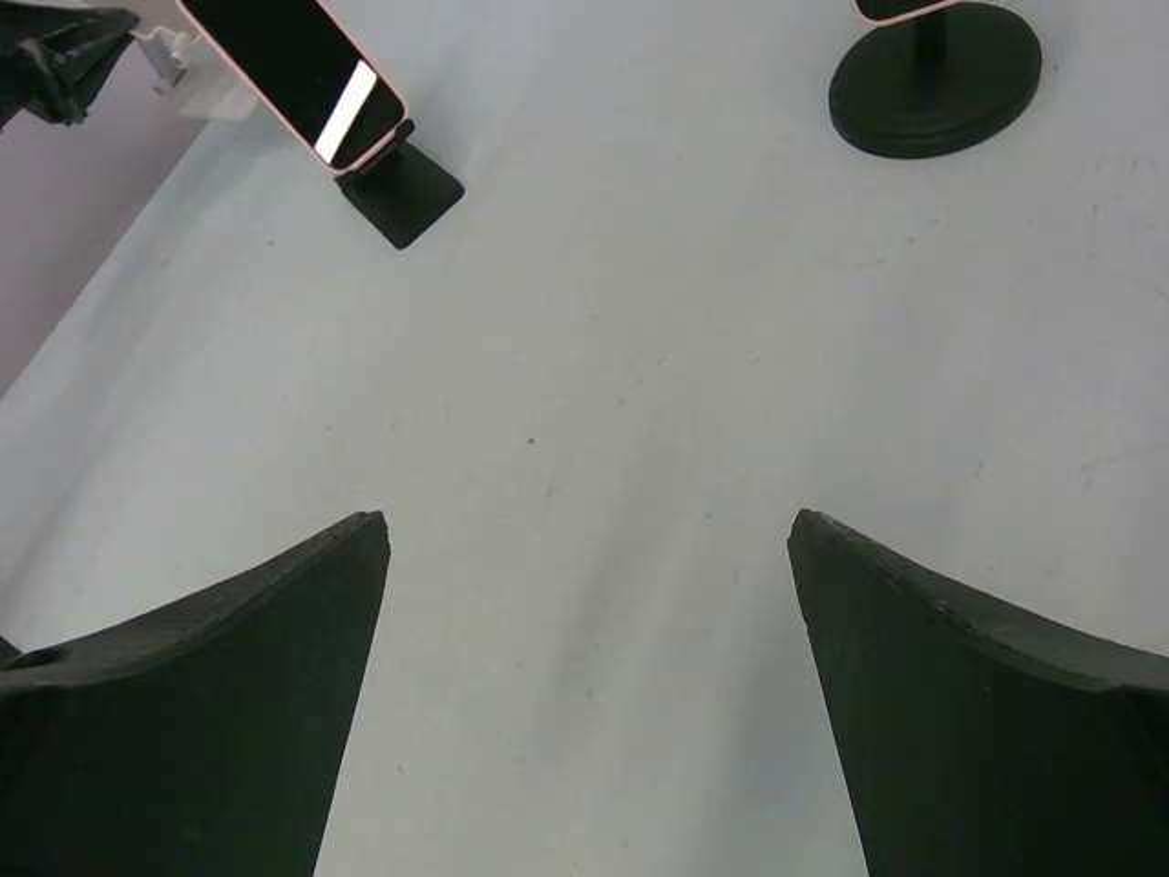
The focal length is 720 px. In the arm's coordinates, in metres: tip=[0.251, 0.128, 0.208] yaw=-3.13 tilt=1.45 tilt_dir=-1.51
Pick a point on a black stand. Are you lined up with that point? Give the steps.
Black stand: pixel (932, 83)
Spot straight below the gripper: (760, 703)
Offset right in the picture ≈ 0.141 m
Offset up in the picture ≈ 0.315 m
Picture right, in the arm's axes = (cos(yaw), sin(yaw)) = (cos(-3.13), sin(-3.13)) = (-1.000, -0.012)
Picture up, in the arm's axes = (-sin(yaw), cos(yaw)) = (0.012, -1.000)
Move = offset right × picture right + offset up × picture up = 0.141 × (-1.000, -0.012) + 0.315 × (0.012, -1.000) = (-0.137, -0.317) m
New position = tip + move = (0.251, 0.128) + (-0.137, -0.317) = (0.114, -0.189) m
Length of the move = √((-0.137)² + (-0.317)²) = 0.345 m
Lined up (within 0.02 m)? 0.345 ≥ 0.02, so no
